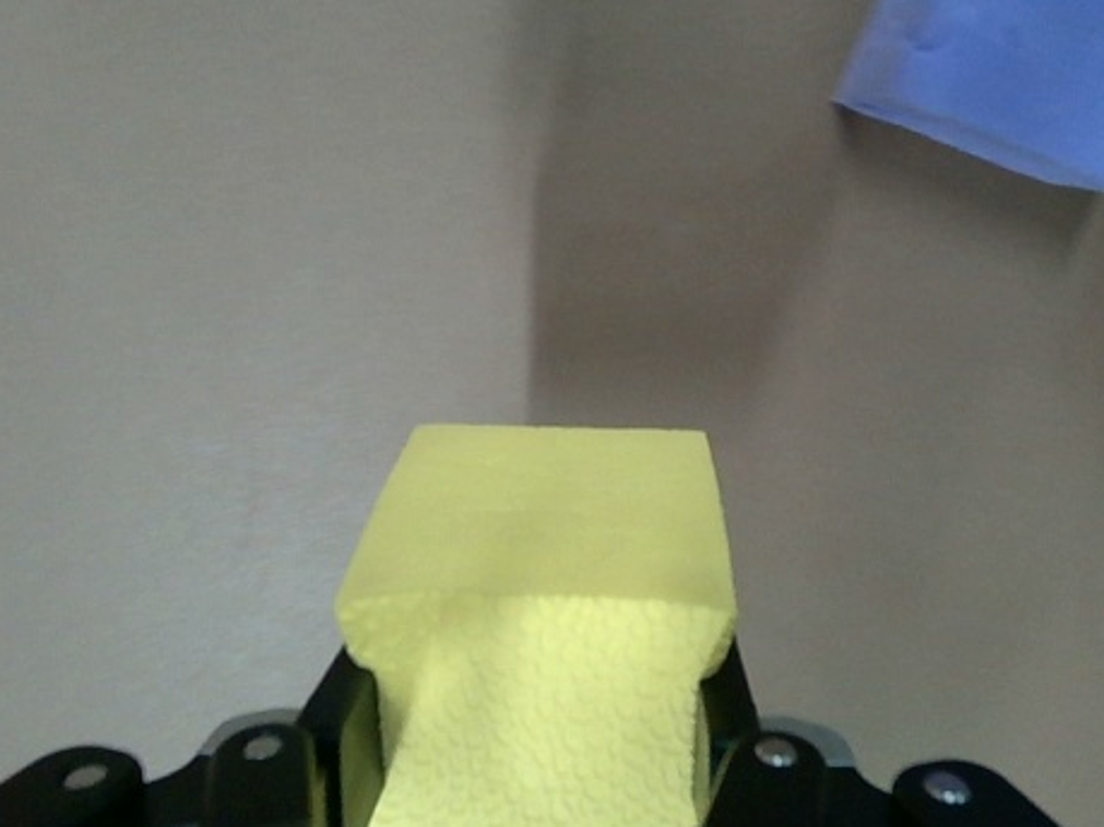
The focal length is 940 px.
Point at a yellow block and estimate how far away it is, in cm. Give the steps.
Position in the image: (537, 607)
Opposite edges: (369, 666), (706, 674)
Span in the image = √((706 − 369)² + (674 − 666)²) = 337 px
Real span ≈ 5.0 cm
Distance from the camera = focal length × real span ÷ span in the image = 940 × 5.0 ÷ 337 = 13.9 cm
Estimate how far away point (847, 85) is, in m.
0.23
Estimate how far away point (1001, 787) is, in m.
0.11
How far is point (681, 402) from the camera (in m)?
0.26
